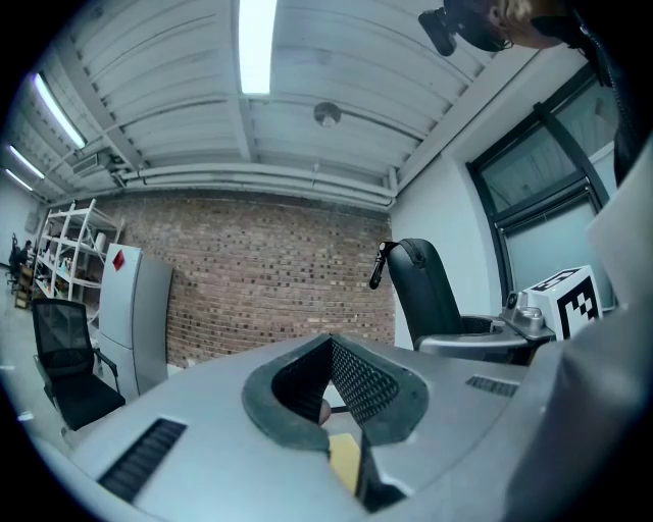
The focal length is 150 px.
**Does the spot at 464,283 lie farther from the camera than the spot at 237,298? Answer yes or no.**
No.

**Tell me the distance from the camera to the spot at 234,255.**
1.5 meters.

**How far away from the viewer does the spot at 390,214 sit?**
2.1 meters.

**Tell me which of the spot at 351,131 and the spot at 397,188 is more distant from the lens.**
The spot at 397,188.

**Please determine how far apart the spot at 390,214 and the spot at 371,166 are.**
0.7 meters.

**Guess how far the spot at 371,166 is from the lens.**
1.7 meters.

